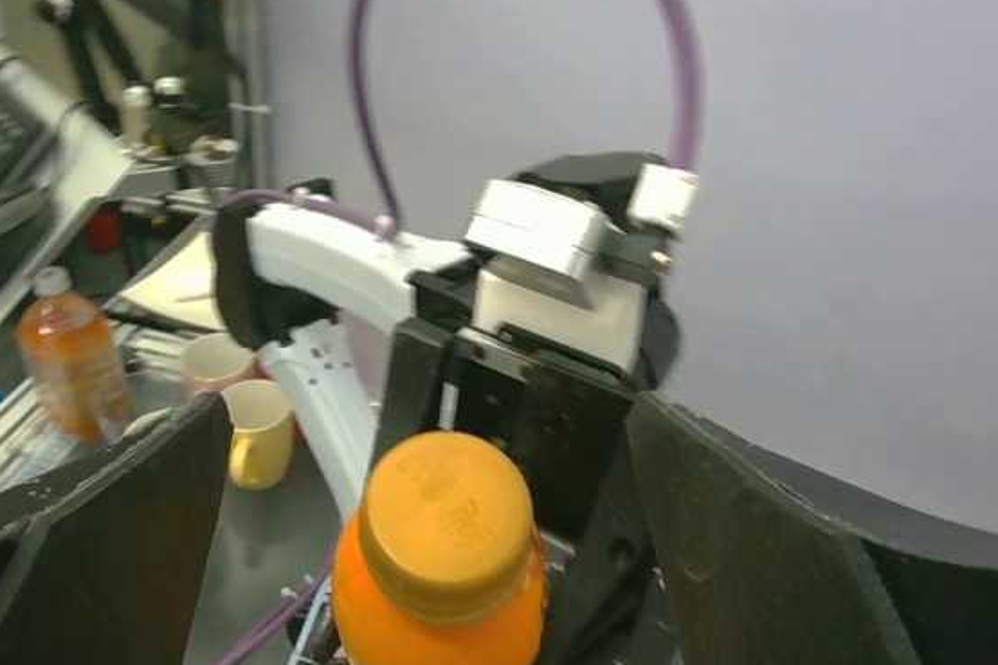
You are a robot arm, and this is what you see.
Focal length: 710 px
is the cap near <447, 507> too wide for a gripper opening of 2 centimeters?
yes
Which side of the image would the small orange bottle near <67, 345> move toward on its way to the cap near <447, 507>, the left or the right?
right
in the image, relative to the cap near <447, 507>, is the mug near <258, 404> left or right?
left
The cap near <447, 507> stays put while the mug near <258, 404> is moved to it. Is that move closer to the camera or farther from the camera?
closer
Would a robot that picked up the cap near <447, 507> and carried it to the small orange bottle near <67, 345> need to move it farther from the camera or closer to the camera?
farther
